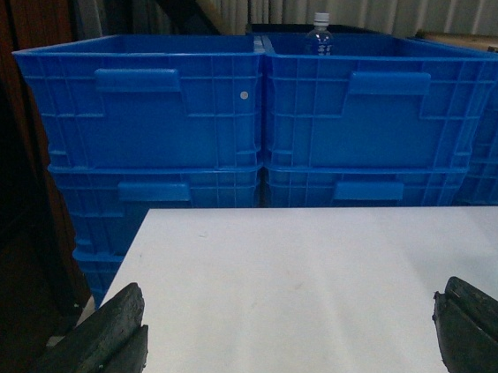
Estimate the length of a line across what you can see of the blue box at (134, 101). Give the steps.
Physical span ≈ 29.4 cm
Opposite edges: (36, 101), (260, 101)
Span in the image = 260 - 36 = 224 px
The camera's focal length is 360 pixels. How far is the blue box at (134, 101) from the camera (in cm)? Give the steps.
Depth = focal length · physical span / span in the image = 360 · 29.4 / 224 = 47.2 cm
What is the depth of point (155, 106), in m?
0.463
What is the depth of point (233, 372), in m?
0.297
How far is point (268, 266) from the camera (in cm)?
42.0
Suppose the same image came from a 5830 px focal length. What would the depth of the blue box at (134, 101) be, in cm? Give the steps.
Depth = focal length · physical span / span in the image = 5830 · 29.4 / 224 = 765.2 cm
